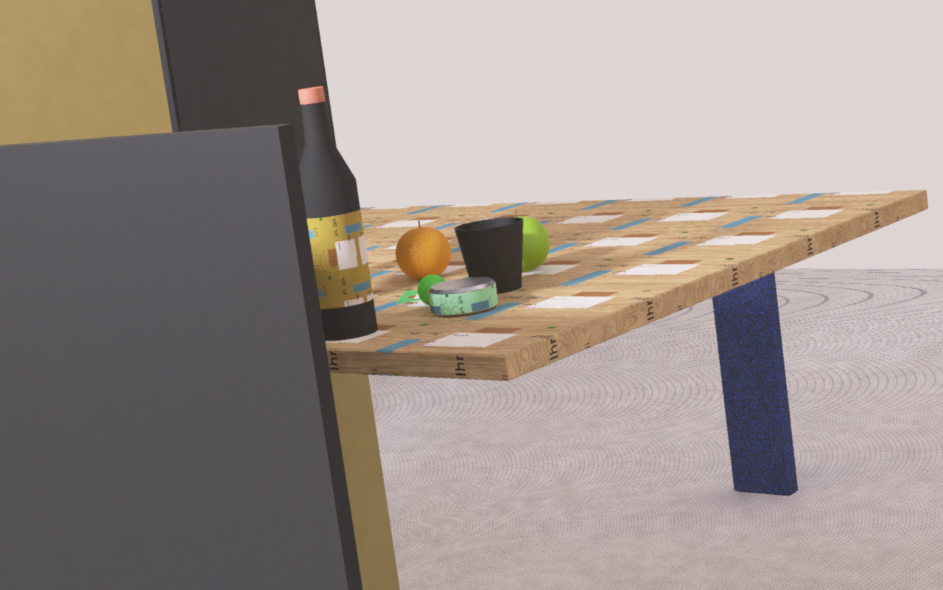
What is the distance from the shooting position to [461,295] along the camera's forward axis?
2.29 m

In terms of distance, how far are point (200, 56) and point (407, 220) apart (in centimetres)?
94.4

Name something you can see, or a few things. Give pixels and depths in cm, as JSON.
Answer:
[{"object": "bottle", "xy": [334, 228], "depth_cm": 222.9}]

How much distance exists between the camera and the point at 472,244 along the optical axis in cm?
240.7

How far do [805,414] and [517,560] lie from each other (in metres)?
1.24

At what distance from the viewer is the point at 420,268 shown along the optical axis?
8.490 ft

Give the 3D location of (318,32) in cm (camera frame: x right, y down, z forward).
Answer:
(-23.0, -39.5, 281.9)

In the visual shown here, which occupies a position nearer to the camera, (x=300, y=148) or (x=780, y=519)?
(x=300, y=148)

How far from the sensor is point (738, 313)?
437.7 centimetres

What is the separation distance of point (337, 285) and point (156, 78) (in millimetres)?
1131

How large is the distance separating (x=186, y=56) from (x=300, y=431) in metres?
0.69

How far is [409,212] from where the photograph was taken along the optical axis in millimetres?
3379

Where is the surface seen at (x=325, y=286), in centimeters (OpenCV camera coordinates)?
(-17.4, -1.0, 224.2)

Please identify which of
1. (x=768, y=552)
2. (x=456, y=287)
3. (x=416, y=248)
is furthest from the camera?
(x=768, y=552)

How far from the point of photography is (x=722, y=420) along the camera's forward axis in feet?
16.98

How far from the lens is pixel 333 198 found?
2.22 metres

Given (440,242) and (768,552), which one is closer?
(440,242)

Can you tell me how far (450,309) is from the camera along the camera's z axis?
2.29 m
